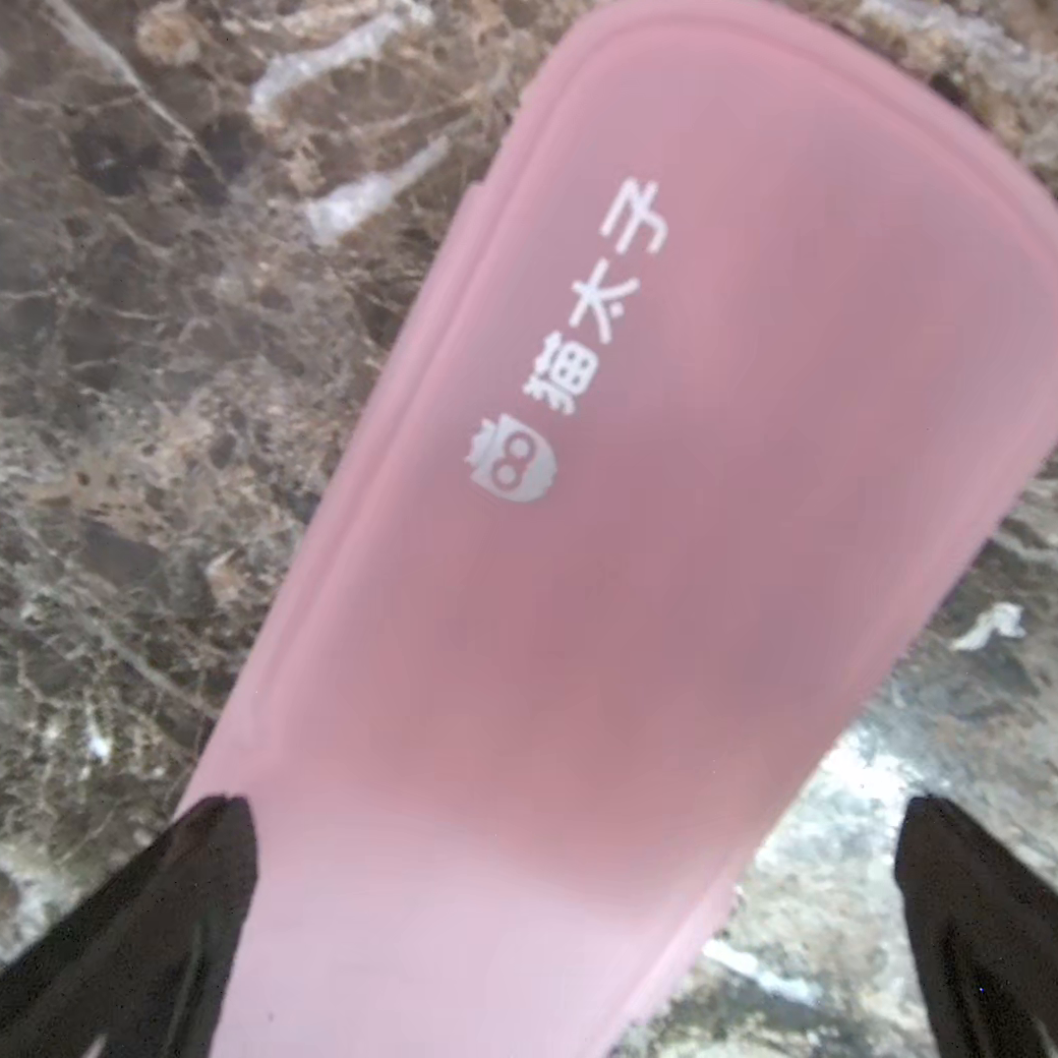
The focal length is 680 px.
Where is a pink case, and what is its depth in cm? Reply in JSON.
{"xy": [729, 394], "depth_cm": 8.0}
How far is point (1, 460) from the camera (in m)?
0.11
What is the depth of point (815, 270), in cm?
7.8
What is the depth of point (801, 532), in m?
0.08
